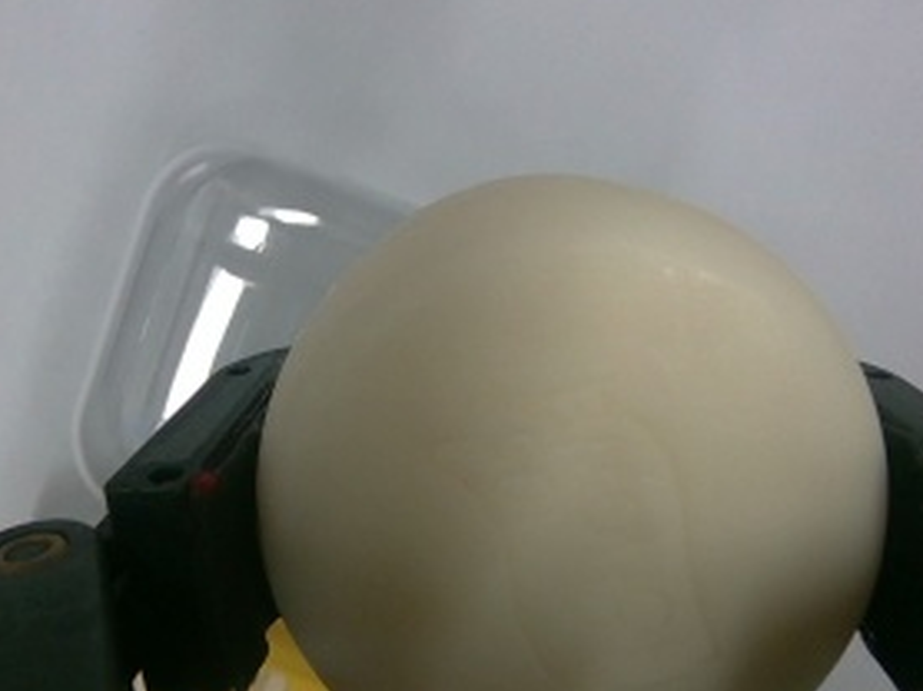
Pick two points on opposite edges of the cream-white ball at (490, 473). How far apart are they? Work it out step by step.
Real size: about 6.7 cm
Edges: (260, 473), (884, 473)
Size in the image = 884 - 260 = 624 px
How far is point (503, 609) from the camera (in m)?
0.07
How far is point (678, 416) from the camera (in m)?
0.07
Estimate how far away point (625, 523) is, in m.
0.07
